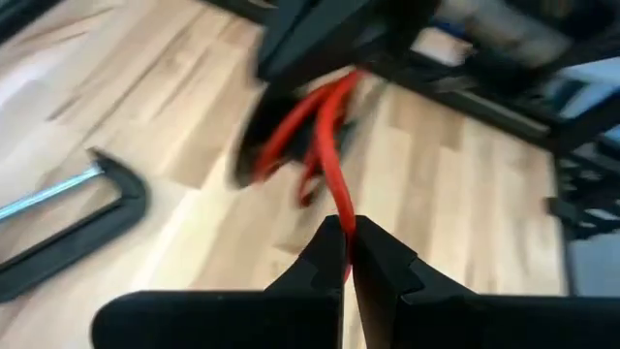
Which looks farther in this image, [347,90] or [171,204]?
[171,204]

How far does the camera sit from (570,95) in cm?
74.6

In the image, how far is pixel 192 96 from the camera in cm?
37.8

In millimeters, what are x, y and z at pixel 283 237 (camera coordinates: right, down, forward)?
(-31, 63, 326)

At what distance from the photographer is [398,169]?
0.405 metres

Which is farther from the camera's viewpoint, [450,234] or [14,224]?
[450,234]

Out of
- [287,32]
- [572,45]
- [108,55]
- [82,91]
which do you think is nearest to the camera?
[287,32]

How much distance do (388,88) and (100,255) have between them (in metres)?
0.414

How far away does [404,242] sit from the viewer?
1.177 ft

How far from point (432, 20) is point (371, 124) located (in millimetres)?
300

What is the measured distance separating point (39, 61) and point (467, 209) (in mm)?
538

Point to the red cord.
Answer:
[329,159]

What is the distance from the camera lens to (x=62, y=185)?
0.283m

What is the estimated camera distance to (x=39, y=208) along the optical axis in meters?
0.279

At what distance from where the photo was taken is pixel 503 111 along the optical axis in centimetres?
49.6

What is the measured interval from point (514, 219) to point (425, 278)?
0.431m

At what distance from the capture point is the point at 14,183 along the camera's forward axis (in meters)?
0.286

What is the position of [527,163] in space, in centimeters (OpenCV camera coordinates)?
(32.5, -2.2, 47.1)
